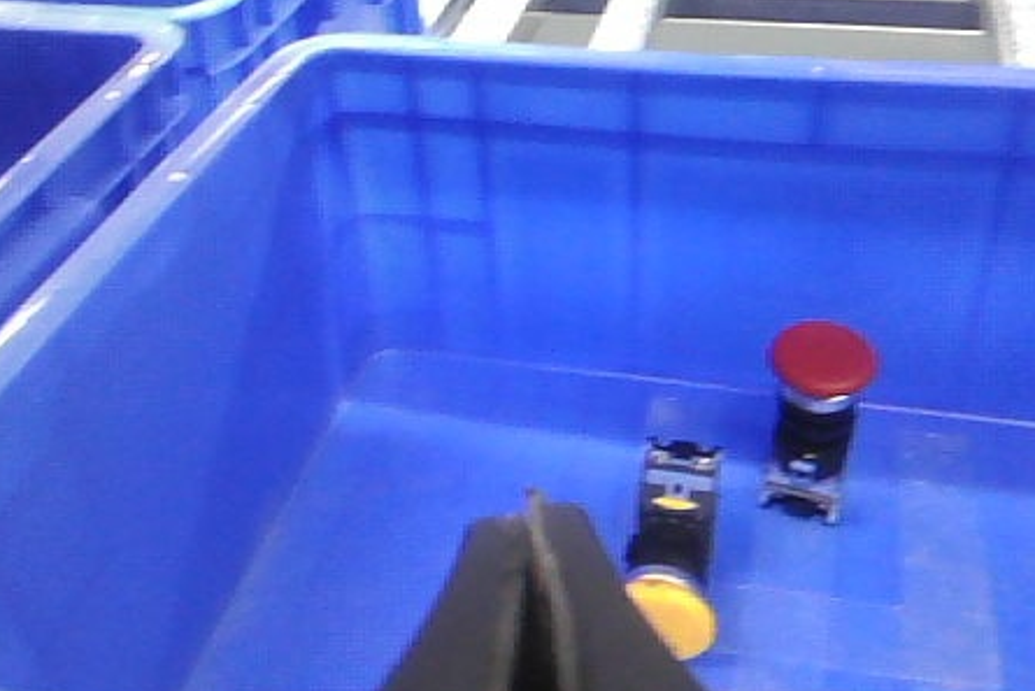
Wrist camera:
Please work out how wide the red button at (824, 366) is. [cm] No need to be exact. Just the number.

4

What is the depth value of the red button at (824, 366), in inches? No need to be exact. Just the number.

16

